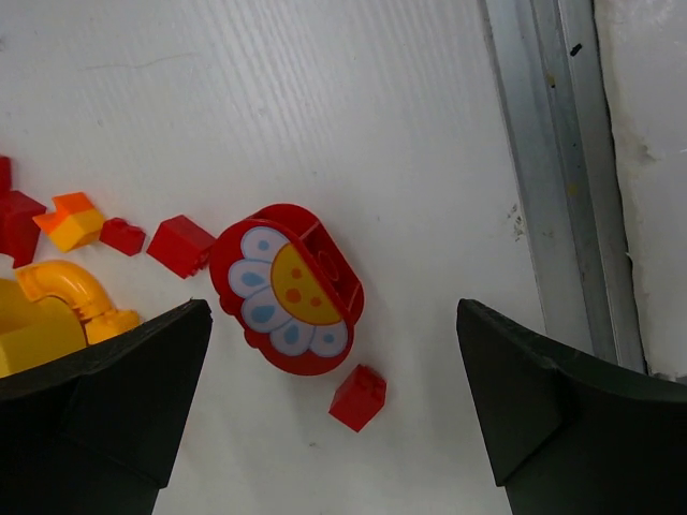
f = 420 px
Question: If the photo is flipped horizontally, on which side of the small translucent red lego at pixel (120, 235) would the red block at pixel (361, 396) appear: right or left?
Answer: left

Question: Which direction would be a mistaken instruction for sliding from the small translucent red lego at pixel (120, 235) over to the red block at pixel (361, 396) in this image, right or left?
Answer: left

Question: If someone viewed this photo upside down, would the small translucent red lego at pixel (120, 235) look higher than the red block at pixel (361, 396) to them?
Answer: no

